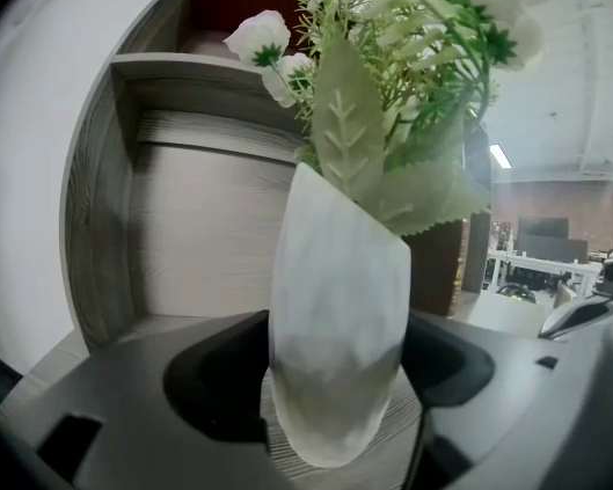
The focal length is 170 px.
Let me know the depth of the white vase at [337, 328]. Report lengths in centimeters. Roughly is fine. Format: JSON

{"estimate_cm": 8}

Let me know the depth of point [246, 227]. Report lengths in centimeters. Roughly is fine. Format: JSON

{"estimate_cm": 29}

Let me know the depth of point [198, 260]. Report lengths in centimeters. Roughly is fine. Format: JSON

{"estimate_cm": 27}

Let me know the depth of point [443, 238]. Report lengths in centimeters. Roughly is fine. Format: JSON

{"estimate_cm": 31}

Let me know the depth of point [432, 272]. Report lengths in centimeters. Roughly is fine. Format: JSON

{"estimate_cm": 33}

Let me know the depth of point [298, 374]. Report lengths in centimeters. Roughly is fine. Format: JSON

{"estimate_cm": 9}

